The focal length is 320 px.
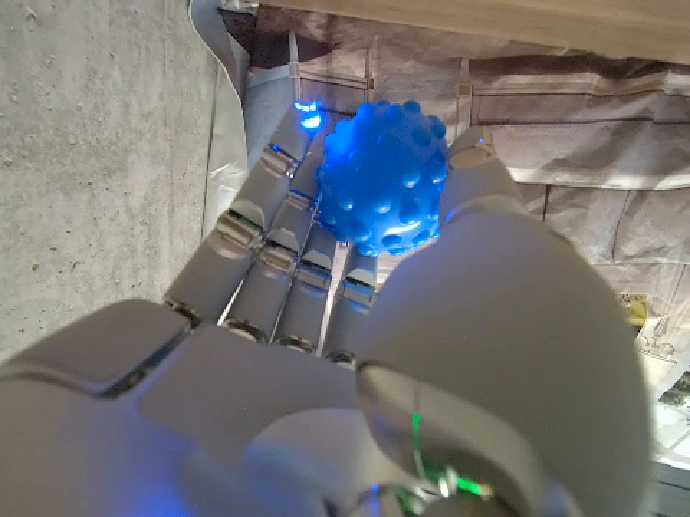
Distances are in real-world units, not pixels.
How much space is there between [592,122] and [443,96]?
0.937ft

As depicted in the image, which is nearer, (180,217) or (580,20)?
(580,20)

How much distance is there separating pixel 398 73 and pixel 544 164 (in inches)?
13.61

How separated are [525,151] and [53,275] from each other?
32.44 inches

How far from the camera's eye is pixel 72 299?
0.425m

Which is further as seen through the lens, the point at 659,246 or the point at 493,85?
the point at 659,246

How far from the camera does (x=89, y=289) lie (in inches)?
17.85

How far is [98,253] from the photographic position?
0.458 metres

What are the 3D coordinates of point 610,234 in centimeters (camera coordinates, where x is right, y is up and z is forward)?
(55.5, 4.5, 72.5)

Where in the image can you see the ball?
[384,175]

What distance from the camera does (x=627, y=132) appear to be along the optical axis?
0.667 metres

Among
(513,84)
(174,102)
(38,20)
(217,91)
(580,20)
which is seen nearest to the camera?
(38,20)

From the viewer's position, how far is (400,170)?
0.117m

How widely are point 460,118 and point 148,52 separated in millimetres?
552

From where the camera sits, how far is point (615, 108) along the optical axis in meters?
0.652

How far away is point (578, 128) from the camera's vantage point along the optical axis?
663 mm

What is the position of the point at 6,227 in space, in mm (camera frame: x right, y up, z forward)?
(-368, 31, 323)

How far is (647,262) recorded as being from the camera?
741 mm
